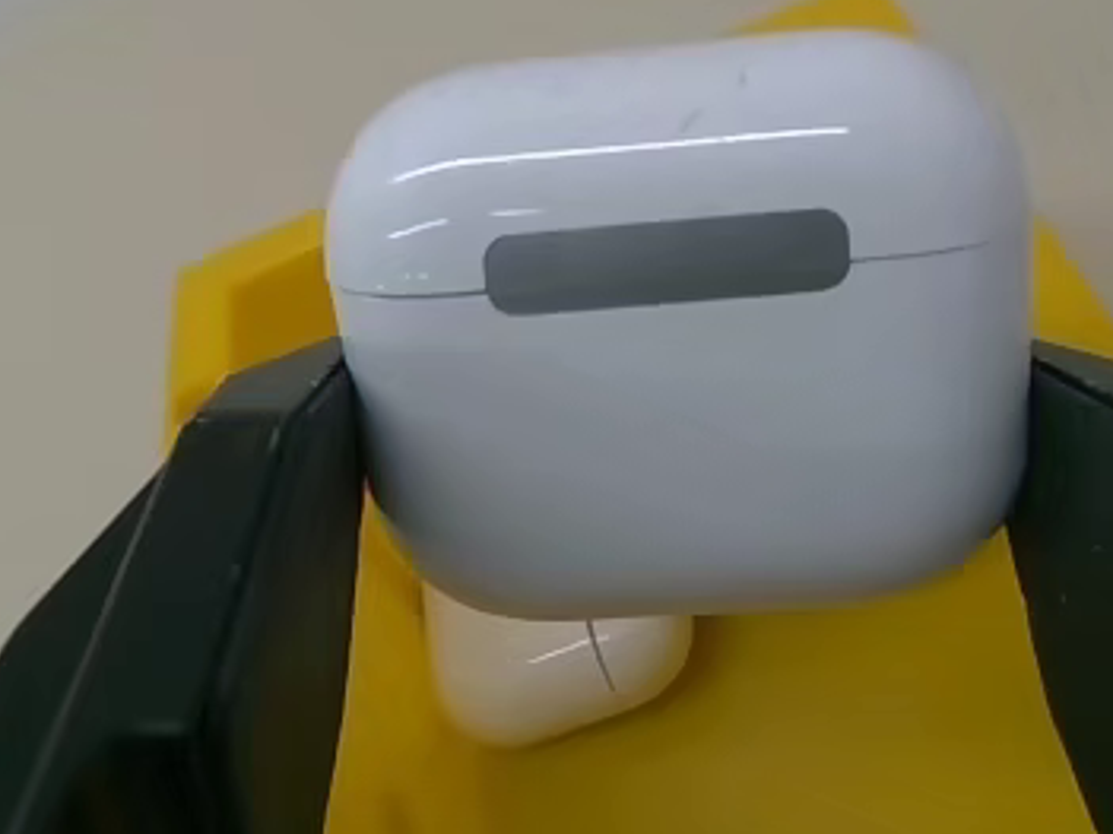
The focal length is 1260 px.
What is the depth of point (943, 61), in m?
0.09
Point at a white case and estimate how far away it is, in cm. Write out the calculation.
Position in the image: (680, 325)
Endpoints: (363, 408), (1028, 275)
Size in pixels = √((1028 - 363)² + (408 - 275)²) = 678 px
Real size ≈ 4.7 cm
Distance = focal length × real size / size in pixels = 1260 × 4.7 / 678 = 8.7 cm
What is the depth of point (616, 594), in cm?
9.1
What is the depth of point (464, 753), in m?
0.18
